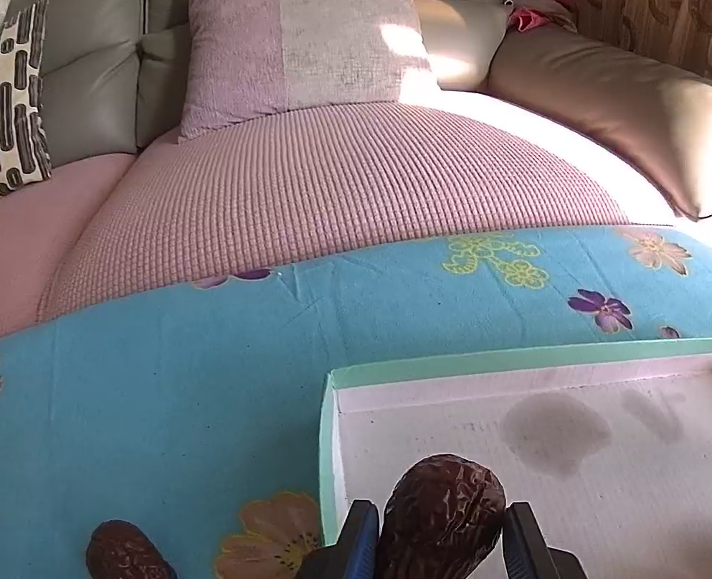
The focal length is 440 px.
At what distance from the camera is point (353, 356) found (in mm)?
248

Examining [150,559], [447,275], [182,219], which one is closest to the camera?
[150,559]

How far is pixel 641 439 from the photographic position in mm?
189

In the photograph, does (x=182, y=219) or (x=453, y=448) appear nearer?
(x=453, y=448)

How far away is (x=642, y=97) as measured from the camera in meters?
0.513

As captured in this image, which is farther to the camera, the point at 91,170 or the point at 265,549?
the point at 91,170

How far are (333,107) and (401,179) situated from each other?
0.901 ft

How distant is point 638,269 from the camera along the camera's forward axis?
315mm

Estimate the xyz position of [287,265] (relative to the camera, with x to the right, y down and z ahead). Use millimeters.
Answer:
(-51, -19, 331)

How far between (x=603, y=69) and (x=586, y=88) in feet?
0.194

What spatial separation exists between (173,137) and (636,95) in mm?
722

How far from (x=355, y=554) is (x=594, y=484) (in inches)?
5.95

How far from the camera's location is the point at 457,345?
25.1cm

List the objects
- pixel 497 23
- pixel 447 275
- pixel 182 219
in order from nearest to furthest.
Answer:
pixel 447 275 → pixel 182 219 → pixel 497 23

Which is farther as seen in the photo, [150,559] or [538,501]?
[538,501]

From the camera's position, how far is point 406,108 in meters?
0.617

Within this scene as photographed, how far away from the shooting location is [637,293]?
0.290 meters

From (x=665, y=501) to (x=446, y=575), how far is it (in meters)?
0.148

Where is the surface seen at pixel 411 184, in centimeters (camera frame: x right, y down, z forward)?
(5.1, -10.4, 42.2)

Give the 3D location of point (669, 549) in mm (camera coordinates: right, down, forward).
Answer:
(144, 114, 138)

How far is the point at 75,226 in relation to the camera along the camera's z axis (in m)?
0.522

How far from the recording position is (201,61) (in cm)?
61.4

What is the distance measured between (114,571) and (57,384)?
0.158m
